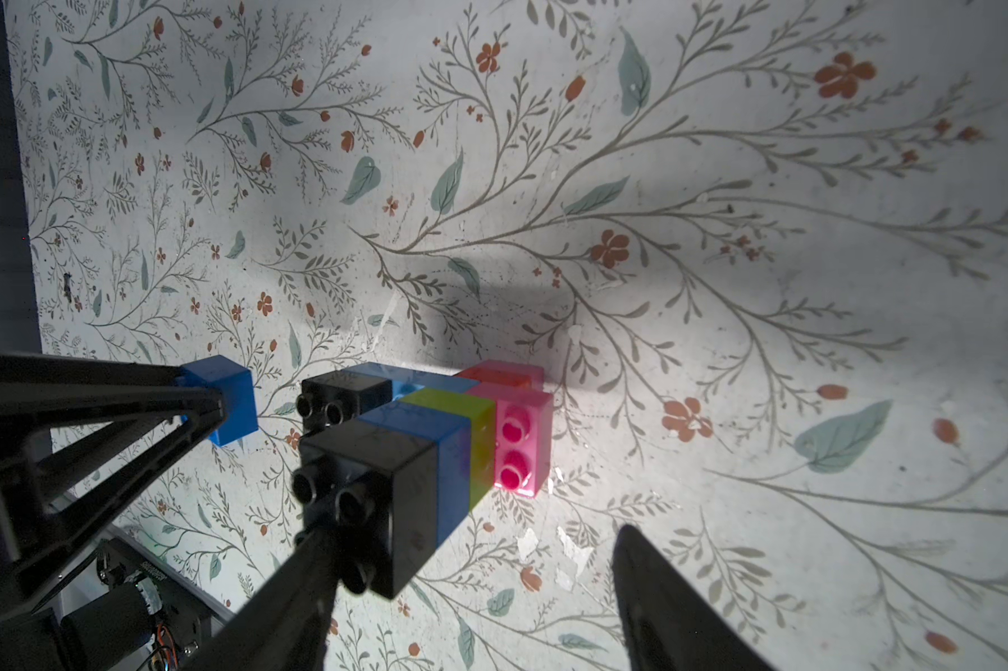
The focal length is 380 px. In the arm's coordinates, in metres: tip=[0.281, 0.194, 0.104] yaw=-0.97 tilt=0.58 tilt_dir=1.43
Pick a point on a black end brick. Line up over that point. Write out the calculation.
Black end brick: at (390, 490)
Going straight down, the gripper lands at: (538, 471)
Error right in the image ≈ -0.017 m
Error up in the image ≈ 0.016 m (as if seen from straight overhead; perspective puts the point's pixel below the landing spot)
Image right, in the arm's axes = (cos(yaw), sin(yaw)) = (cos(-0.97), sin(-0.97)) = (0.565, -0.825)
Image up, in the arm's axes = (-sin(yaw), cos(yaw)) = (0.825, 0.565)
Move = error right × image right + error up × image up = -0.017 × (0.565, -0.825) + 0.016 × (0.825, 0.565) = (0.004, 0.023) m
Target = tip + move = (0.281, 0.194) + (0.004, 0.023) = (0.285, 0.217) m
Length of the move = √(0.004² + 0.023²) = 0.023 m
Lined up to begin with (within 0.02 m)? 0.023 ≥ 0.02, so no
